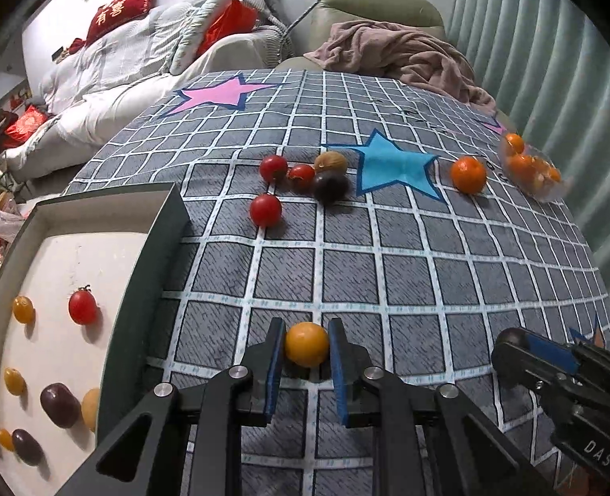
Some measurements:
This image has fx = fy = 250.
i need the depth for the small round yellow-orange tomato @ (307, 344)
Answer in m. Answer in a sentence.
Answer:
Seen from the camera, the small round yellow-orange tomato @ (307, 344) lies at a depth of 0.105 m.
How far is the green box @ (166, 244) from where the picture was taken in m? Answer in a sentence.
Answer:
The green box @ (166, 244) is at a depth of 0.137 m.
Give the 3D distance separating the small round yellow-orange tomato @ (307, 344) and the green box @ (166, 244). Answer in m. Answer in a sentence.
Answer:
The actual distance between the small round yellow-orange tomato @ (307, 344) and the green box @ (166, 244) is close to 0.103 m.
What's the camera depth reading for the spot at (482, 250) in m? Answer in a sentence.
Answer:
The depth at the spot at (482, 250) is 0.166 m.
